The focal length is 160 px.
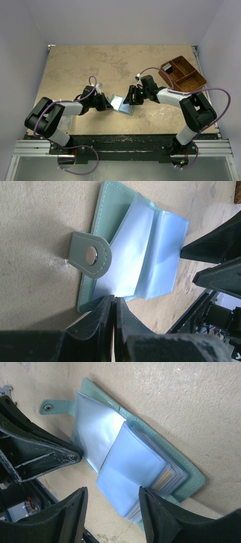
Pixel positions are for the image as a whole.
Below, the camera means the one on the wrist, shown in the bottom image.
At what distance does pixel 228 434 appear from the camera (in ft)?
0.379

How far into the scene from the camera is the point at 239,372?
0.103 meters

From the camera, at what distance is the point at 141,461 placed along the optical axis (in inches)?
5.71

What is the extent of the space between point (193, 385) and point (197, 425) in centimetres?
3.0

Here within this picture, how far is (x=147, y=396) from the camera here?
0.147 metres

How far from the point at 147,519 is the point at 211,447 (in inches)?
2.84

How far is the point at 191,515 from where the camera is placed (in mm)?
78

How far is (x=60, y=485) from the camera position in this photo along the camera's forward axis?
32.3 cm

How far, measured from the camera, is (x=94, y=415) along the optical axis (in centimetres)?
17.9

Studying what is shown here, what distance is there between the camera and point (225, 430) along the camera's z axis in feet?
0.380

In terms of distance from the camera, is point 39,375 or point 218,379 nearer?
point 218,379

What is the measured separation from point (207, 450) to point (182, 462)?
22 millimetres

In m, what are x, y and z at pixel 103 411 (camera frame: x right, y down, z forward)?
(-0.018, -0.043, 0.171)

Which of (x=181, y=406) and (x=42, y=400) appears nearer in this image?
(x=181, y=406)

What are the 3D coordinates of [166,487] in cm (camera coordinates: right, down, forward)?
(4.1, 3.1, 14.4)

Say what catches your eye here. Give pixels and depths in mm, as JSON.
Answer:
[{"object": "orange credit card", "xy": [166, 476], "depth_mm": 136}]

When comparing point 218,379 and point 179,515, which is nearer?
point 179,515

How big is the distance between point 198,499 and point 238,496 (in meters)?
0.029
